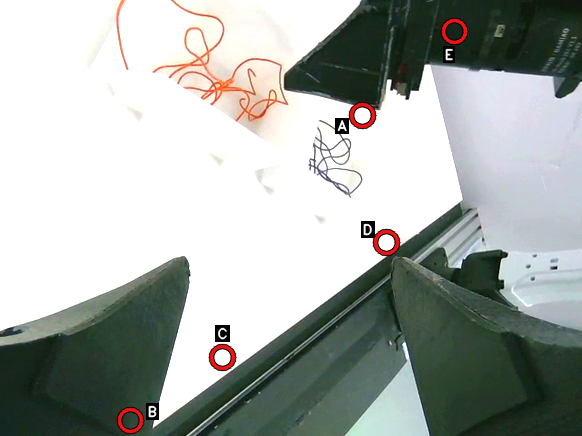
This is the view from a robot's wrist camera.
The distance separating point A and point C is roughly 12 inches.
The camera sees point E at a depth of 9 inches.
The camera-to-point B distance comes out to 4 inches.
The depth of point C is 14 inches.
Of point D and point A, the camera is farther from point D.
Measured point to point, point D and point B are 20 inches apart.
